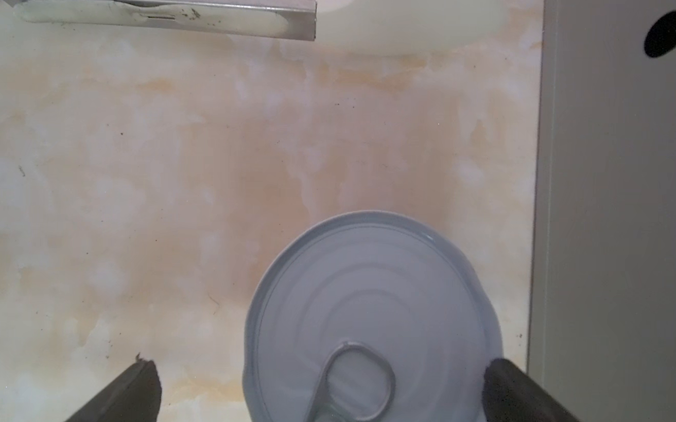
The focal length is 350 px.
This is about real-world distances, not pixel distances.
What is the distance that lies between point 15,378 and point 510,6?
287 millimetres

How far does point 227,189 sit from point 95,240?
0.199ft

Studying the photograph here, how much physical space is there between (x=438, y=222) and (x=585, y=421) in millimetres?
86

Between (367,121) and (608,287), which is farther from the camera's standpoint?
(367,121)

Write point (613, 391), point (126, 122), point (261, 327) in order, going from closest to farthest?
point (261, 327)
point (613, 391)
point (126, 122)

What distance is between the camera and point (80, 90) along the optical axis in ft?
0.494

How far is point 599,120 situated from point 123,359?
0.721ft

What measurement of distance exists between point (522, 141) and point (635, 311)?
8.6 cm

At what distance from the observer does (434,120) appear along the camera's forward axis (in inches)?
6.90

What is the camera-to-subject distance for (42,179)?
0.145 meters

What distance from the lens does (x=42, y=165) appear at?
146mm

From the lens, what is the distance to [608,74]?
5.73 inches

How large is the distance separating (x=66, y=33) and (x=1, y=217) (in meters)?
0.084

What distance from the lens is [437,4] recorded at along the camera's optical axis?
0.494 ft

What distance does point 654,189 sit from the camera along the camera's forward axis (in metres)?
0.123

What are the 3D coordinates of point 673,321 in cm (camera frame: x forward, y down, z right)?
(11.4, 3.1, 10.1)

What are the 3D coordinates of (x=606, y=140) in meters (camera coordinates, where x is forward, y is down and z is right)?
(0.143, -0.027, 0.107)

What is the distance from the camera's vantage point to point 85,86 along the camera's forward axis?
0.151 metres

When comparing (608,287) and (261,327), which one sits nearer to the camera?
(261,327)

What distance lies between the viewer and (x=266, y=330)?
9.4cm

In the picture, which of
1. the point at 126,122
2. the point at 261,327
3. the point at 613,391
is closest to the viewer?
the point at 261,327

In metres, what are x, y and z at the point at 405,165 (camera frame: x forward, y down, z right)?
(0.171, -0.021, 0.033)

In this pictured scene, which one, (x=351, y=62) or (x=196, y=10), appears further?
(x=351, y=62)
